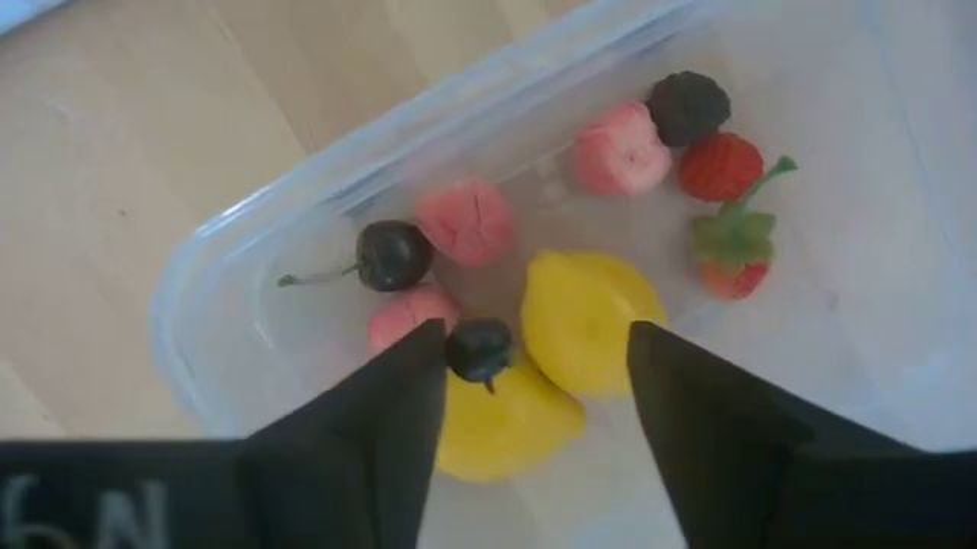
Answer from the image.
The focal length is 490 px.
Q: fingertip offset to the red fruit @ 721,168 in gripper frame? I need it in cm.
right by 6.3; up by 3.3; forward by 6.2
